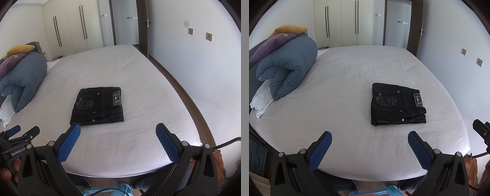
point 389,32 or point 363,135 nearer camera	Point 363,135.
estimated depth of the white bed located at 342,84	22.9 in.
more remote of point 355,34 and point 301,144	Point 355,34.
more distant: the pants located at 397,104 or point 410,69	Point 410,69.
camera distance point 337,41 minus point 393,151	71.3 in.
distance from the pants located at 397,104 to point 355,34	95.4 in.
measured distance point 410,69 to the white bed located at 342,84	23.0 in.
